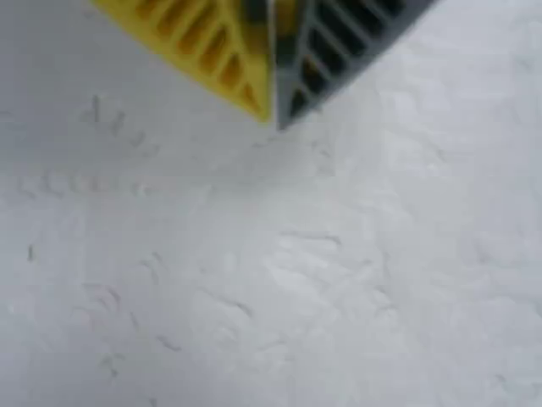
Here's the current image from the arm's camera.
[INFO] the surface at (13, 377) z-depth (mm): 146
